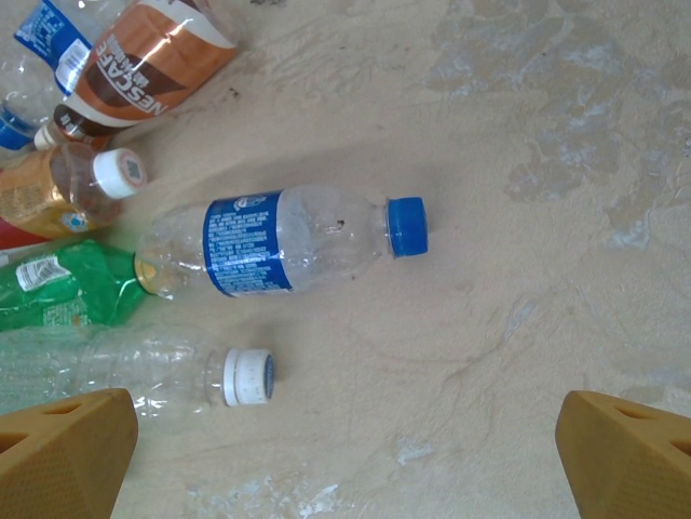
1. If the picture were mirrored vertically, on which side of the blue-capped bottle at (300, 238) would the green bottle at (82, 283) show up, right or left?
Left
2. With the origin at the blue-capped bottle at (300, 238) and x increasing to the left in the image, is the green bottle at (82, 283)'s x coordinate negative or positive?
Positive
